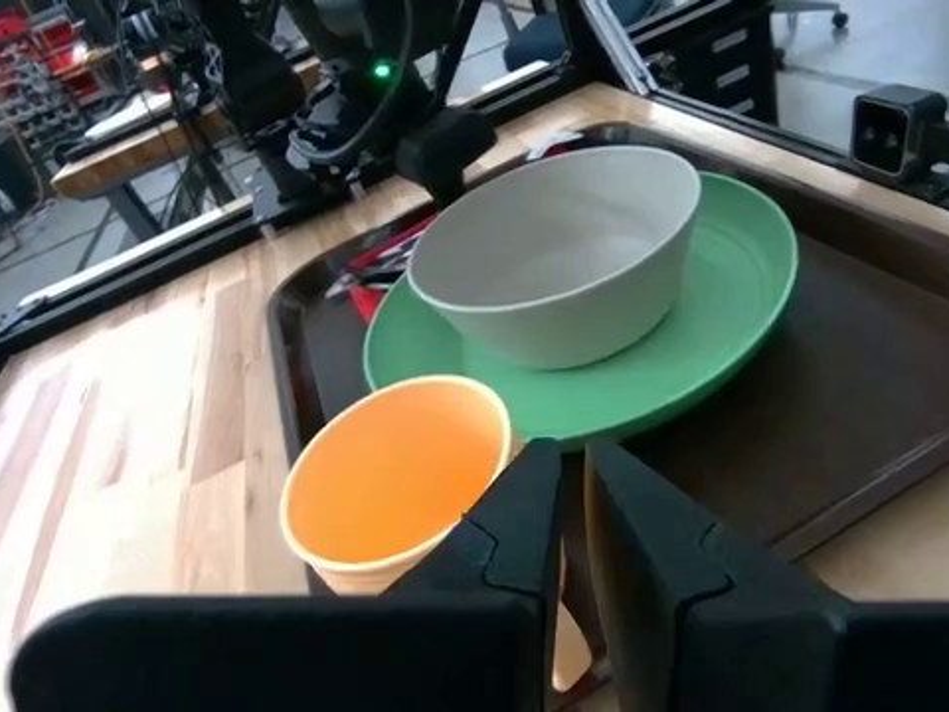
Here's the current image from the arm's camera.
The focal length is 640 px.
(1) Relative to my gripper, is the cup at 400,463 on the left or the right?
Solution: The cup at 400,463? left.
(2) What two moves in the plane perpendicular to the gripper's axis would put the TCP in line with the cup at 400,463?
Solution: Move 0.060 m to the left and 0.075 m down.
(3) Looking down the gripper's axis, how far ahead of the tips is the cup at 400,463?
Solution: Close to 0.139 m.
